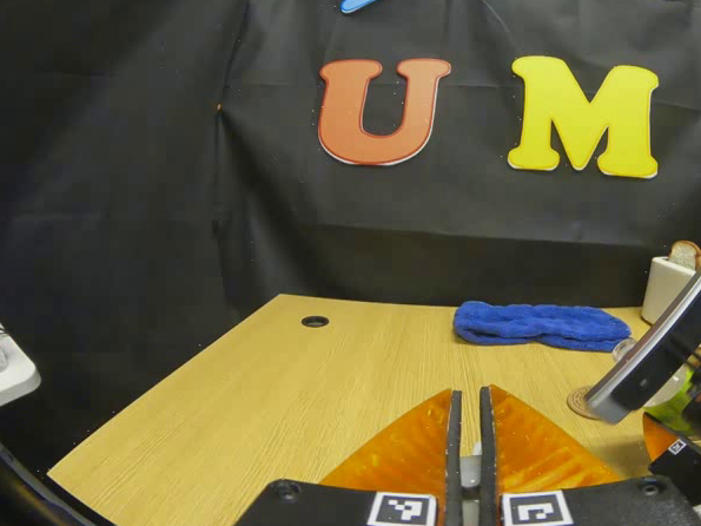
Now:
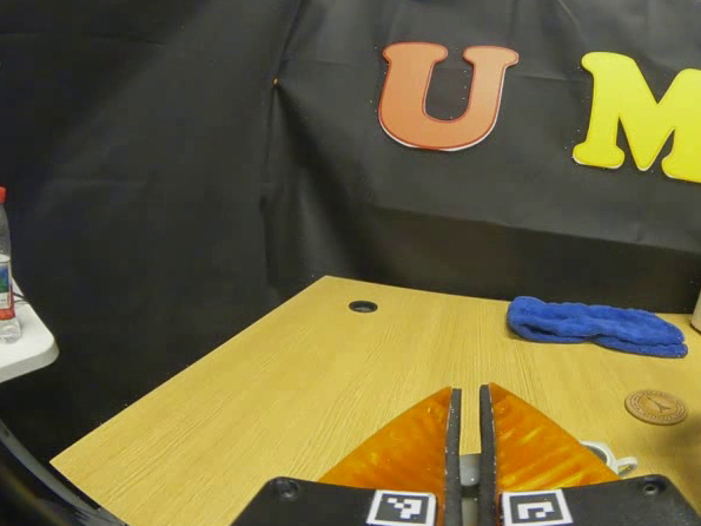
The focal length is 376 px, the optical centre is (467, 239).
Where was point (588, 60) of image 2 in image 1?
[519, 65]
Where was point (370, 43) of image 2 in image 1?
[308, 63]
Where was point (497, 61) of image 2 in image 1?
[430, 73]
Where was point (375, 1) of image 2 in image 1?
[312, 20]
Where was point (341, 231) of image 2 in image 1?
[290, 250]
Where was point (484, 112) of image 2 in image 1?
[420, 124]
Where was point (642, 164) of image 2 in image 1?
[578, 164]
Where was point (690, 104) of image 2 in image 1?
[623, 100]
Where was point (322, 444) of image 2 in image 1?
[273, 451]
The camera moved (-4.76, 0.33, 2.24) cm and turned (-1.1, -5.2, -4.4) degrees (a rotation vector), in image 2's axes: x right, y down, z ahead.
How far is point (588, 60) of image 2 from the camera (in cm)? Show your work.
In image 1: (519, 65)
Lens distortion: too large to triangulate
Depth by eye ≈ 70.3 cm
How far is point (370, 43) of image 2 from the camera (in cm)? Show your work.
In image 1: (308, 63)
Lens distortion: too large to triangulate
Depth by eye ≈ 76.3 cm
